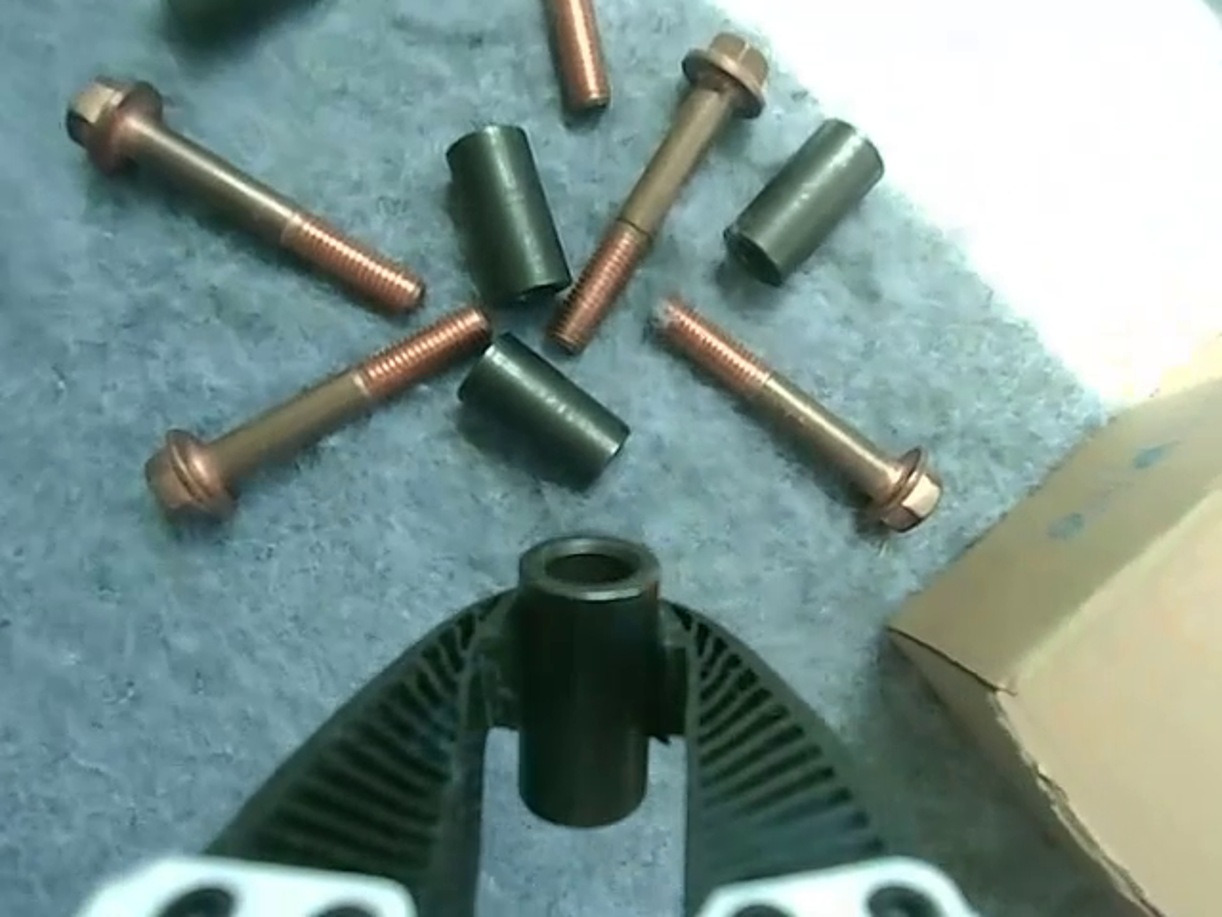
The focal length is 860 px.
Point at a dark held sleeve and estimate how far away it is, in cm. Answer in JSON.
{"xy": [589, 698], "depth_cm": 11.2}
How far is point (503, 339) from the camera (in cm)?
17.9
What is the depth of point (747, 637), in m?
0.196
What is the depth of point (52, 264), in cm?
18.2
